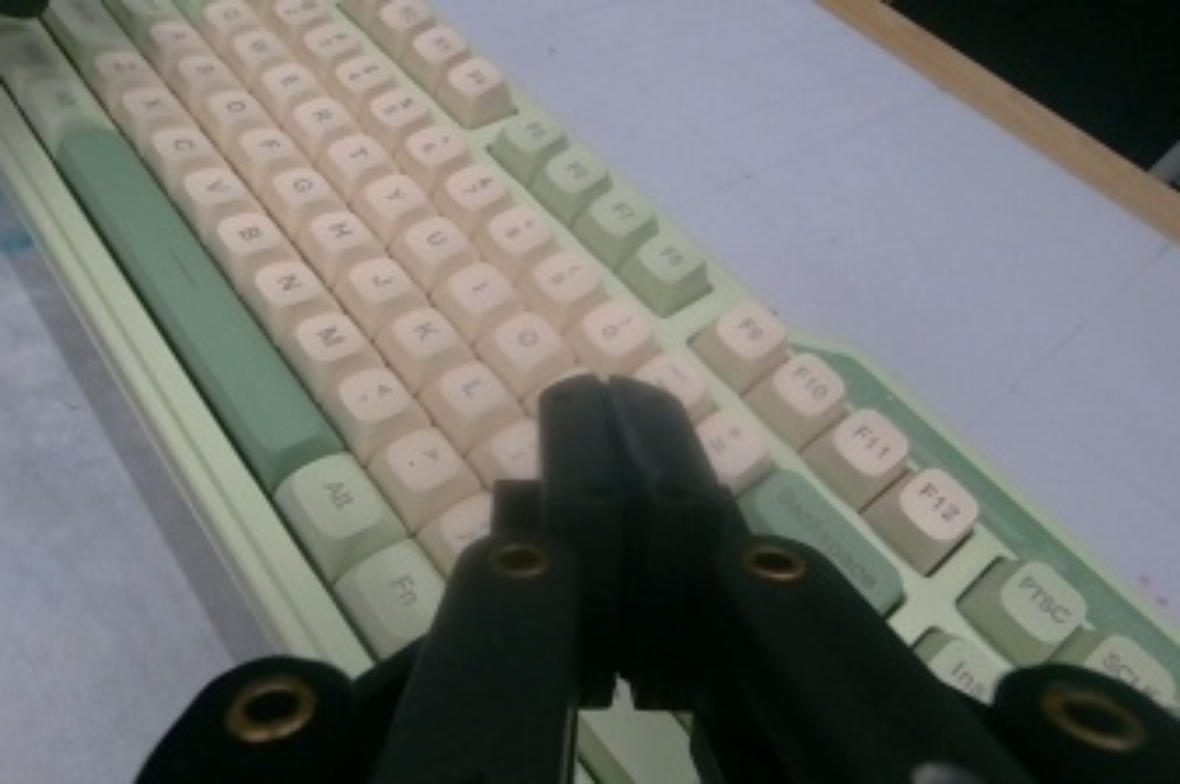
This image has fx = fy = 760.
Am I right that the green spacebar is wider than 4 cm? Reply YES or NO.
NO.

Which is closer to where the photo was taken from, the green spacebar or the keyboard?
The green spacebar.

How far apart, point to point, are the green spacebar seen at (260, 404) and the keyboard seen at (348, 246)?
4.9 cm.

